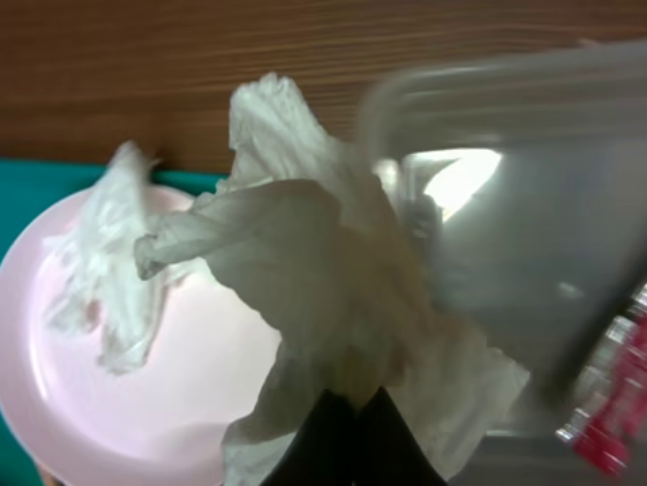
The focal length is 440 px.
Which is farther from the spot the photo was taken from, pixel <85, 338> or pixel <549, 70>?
Farther: pixel <85, 338>
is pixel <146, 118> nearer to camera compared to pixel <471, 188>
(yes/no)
no
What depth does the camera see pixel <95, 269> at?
Looks like 262 mm.
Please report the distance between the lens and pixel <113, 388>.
Looks like 278 mm.
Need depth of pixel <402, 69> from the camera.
244 mm or so.
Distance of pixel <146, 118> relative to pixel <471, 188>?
The distance is about 198 mm.
